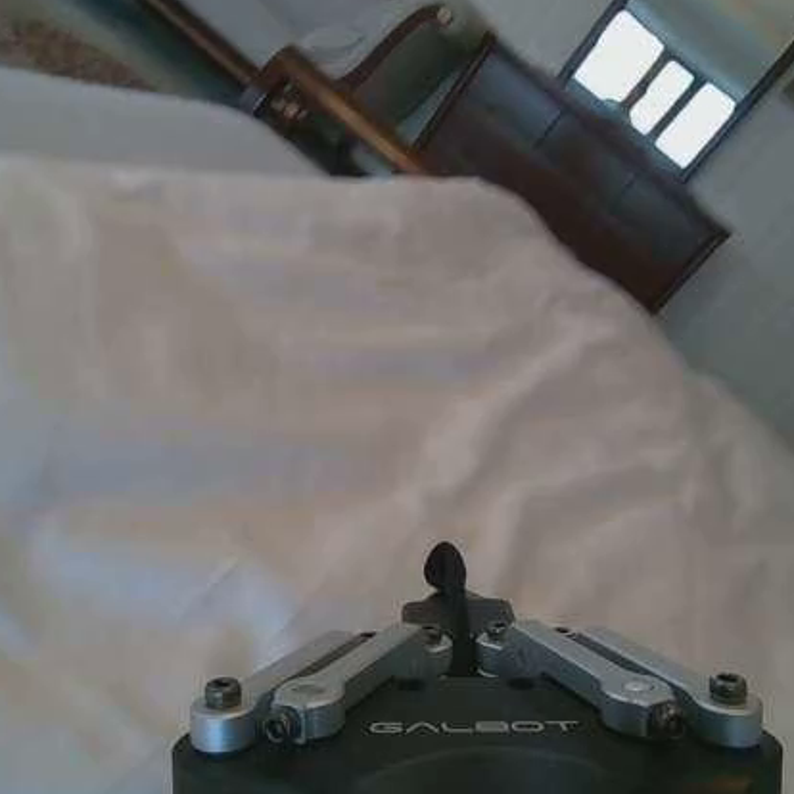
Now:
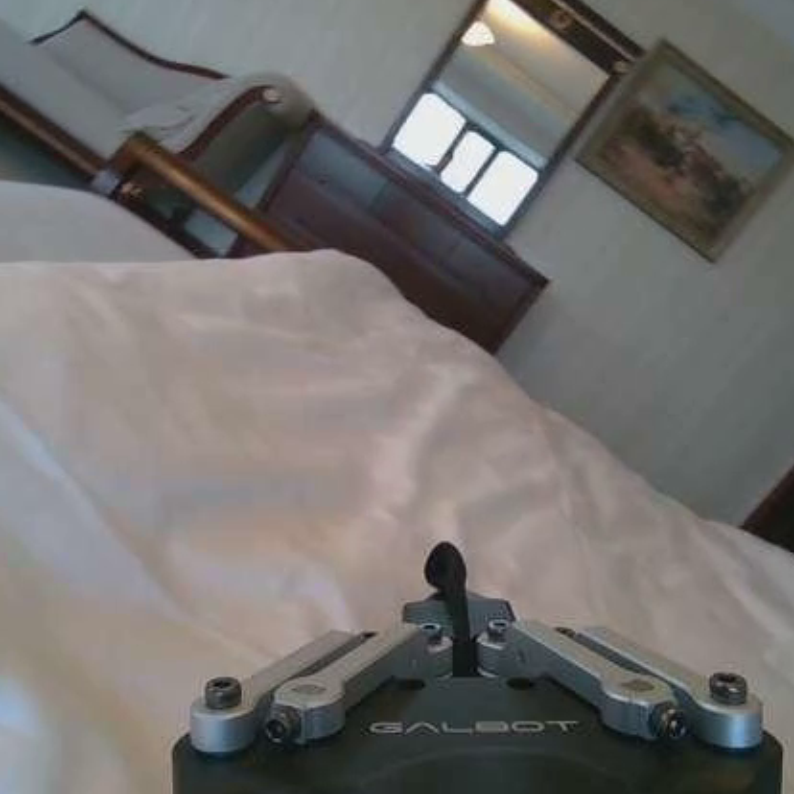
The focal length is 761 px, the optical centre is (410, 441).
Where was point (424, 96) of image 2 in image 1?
[618, 17]
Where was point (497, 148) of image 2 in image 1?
[697, 80]
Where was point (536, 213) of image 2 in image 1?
[728, 154]
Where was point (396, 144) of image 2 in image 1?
[578, 74]
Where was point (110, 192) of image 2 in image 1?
[255, 109]
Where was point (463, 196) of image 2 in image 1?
[649, 135]
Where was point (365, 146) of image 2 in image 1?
[542, 74]
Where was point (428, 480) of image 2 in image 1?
[499, 456]
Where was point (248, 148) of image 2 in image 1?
[417, 73]
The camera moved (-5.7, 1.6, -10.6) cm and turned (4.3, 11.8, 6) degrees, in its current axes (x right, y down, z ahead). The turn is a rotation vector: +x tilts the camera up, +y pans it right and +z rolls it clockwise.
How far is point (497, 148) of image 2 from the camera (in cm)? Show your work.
In image 1: (697, 80)
Lens distortion: small
Corrected for the turn = (697, 80) rotated by (-4.3, -11.8, -6) degrees = (490, 145)
Disparity in x = 490 - 497 = -7 px, too small to triangulate
Depth by eye: about 330.9 cm
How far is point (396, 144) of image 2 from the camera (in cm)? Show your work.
In image 1: (578, 74)
Lens distortion: small
Corrected for the turn = (578, 74) rotated by (-4.3, -11.8, -6) degrees = (382, 141)
Disparity in x = 382 - 396 = -14 px
Pixels from centre = 382 - 410 = -28 px
Depth = (focal length * move right - pixels from centre * move ahead) / disparity = (761 * (-5.7) - (-28) * (-10.6)) / (-14) = (-4337.7 - 296.8) / (-14) = -4634.5 / (-14) = 331.0 cm
